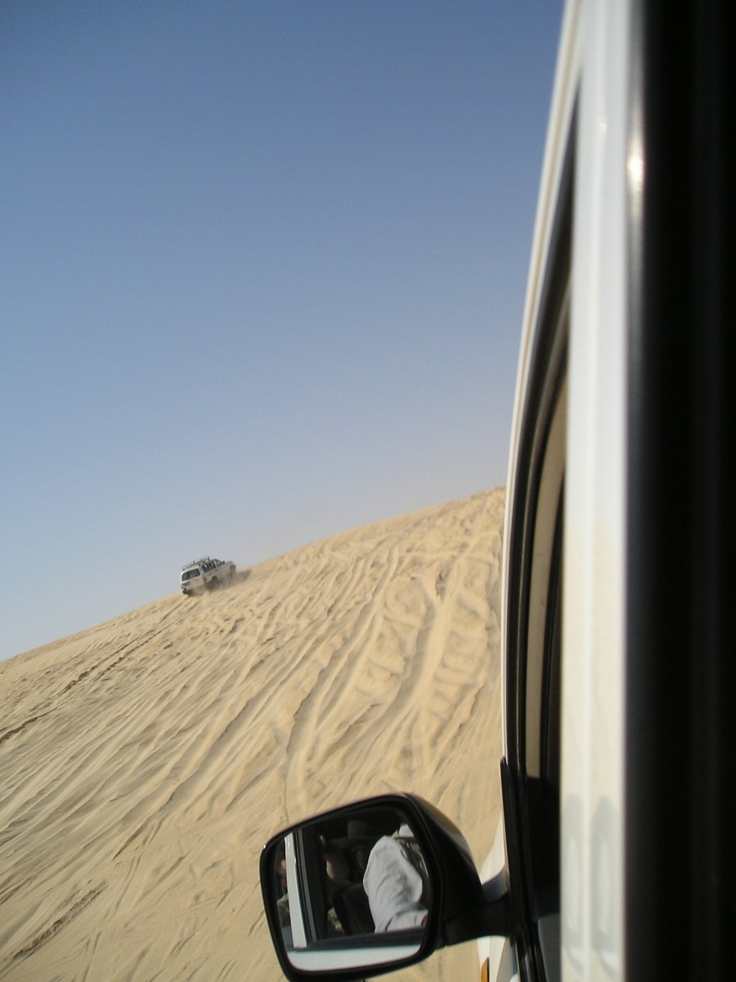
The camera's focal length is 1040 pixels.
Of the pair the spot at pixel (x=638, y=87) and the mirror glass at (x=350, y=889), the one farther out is the mirror glass at (x=350, y=889).
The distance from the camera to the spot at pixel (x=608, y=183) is 654 mm.
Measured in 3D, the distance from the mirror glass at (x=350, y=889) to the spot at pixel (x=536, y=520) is 547 mm.
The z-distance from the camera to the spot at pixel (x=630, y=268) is 644 mm.
